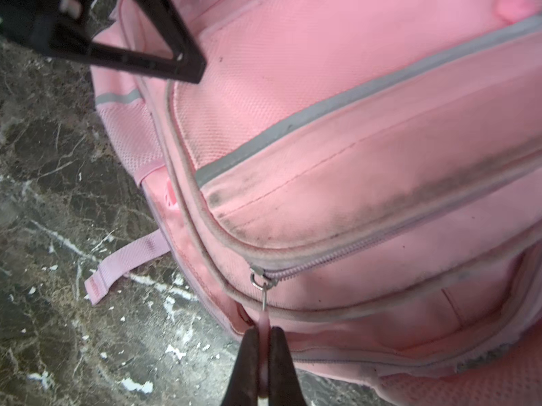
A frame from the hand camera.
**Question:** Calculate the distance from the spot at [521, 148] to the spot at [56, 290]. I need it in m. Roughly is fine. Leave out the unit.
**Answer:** 0.37

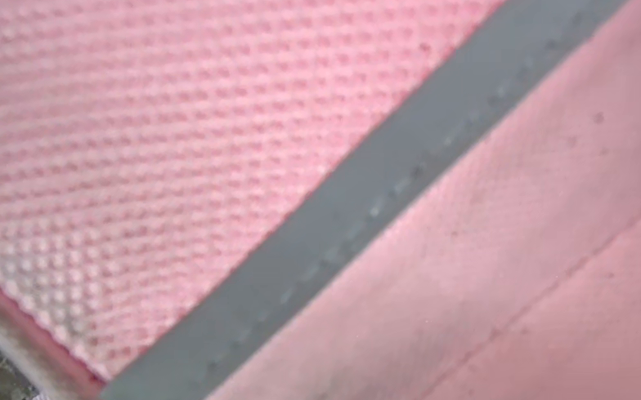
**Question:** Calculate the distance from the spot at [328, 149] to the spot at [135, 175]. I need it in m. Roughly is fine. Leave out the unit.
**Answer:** 0.02

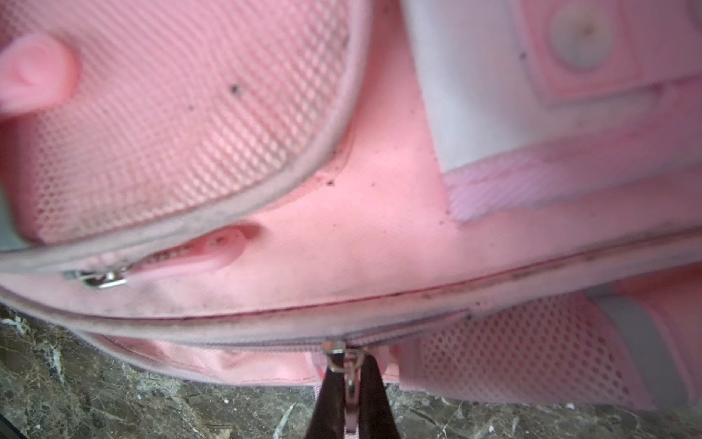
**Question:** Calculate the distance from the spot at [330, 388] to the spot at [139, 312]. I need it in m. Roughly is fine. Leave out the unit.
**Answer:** 0.06

